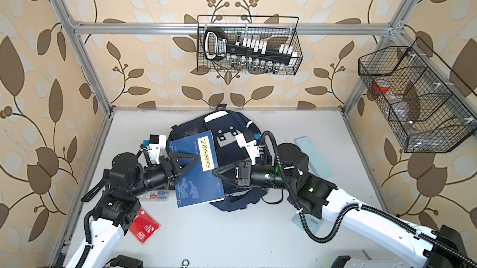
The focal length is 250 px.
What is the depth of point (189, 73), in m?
1.111
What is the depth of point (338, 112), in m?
1.218
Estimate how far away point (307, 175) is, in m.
0.592
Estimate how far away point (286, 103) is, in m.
1.242
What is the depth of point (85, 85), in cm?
109.8
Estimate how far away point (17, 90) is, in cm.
71.6
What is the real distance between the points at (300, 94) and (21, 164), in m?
1.118
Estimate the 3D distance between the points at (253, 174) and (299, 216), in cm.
13.7
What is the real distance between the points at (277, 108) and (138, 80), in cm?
68.0
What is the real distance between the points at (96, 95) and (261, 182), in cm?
92.7
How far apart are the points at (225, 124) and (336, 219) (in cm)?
66.2
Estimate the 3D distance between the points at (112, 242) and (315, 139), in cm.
91.1
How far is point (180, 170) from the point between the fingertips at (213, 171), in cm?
9.0
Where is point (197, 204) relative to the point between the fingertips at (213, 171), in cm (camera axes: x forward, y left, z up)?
-1.0, 4.1, -8.4
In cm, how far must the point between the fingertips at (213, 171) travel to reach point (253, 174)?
10.9
